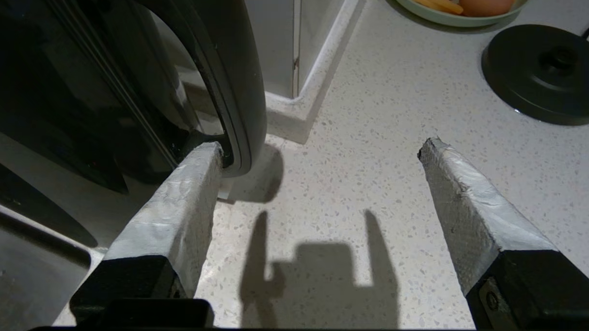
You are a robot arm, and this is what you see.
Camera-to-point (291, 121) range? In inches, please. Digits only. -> 11.4
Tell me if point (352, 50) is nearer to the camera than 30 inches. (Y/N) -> Y
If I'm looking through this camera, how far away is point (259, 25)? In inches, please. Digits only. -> 8.9
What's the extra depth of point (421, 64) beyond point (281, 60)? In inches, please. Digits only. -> 5.1
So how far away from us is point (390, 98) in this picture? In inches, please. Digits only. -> 13.9
